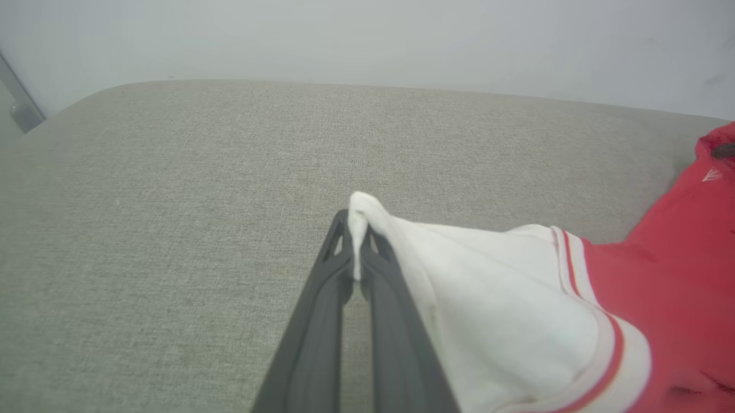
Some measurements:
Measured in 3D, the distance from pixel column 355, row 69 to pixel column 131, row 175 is 0.421 m.
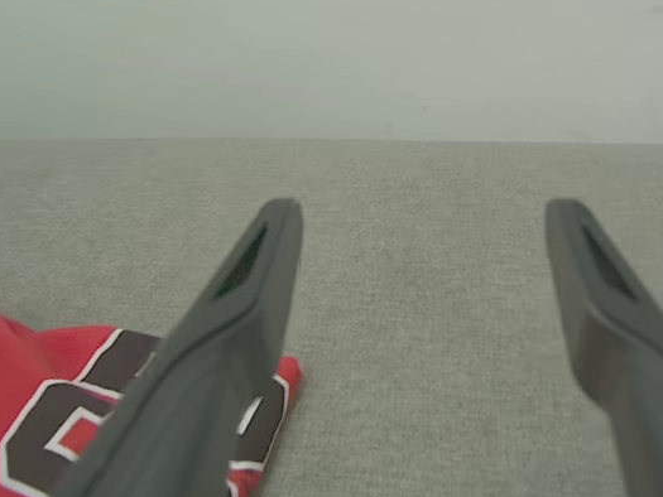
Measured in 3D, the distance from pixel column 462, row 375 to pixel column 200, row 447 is 0.206 m.
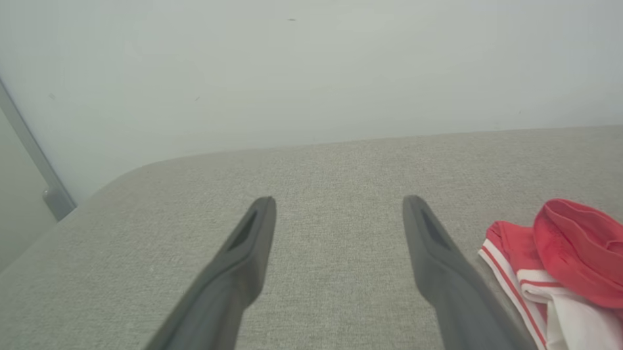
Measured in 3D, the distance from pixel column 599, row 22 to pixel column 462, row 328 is 0.684 m.
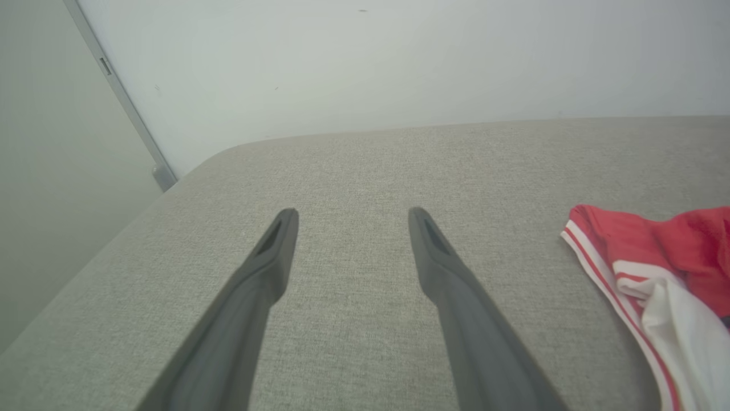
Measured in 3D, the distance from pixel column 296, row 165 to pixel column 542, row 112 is 0.496 m.
